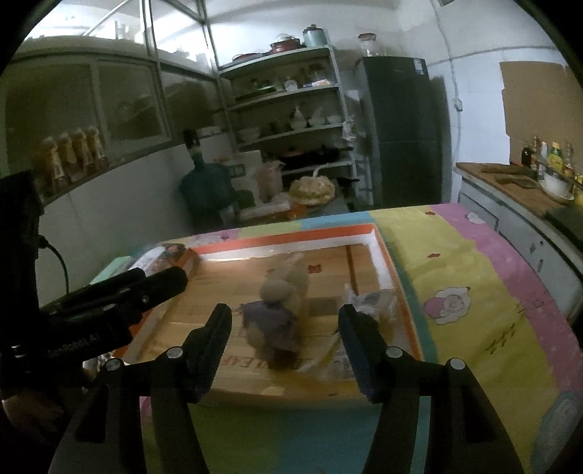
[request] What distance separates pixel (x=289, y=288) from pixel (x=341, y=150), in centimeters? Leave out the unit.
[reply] 195.2
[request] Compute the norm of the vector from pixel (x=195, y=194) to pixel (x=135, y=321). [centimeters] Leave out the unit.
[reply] 103.5
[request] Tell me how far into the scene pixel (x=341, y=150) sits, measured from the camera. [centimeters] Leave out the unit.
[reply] 183.9
